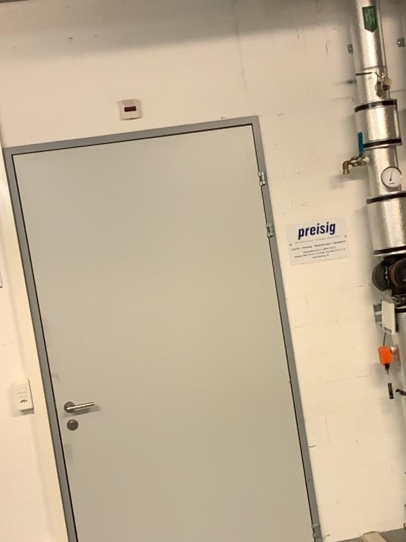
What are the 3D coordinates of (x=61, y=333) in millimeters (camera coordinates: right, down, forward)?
(-658, 290, 4042)

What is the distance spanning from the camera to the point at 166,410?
4106mm

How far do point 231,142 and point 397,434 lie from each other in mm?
1662

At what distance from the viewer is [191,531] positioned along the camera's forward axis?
4.12m

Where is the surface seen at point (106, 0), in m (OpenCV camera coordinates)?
(-0.45, -1.26, 4.09)

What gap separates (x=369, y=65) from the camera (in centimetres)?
415

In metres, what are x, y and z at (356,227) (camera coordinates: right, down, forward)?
(0.76, -0.21, 4.21)

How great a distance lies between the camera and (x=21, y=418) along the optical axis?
4034mm

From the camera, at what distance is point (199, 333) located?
4.12 metres

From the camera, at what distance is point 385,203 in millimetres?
3996

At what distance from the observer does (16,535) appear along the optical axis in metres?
4.05

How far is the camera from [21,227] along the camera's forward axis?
4.02 metres

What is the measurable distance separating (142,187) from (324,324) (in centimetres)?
110

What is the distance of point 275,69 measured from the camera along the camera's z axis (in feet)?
13.7
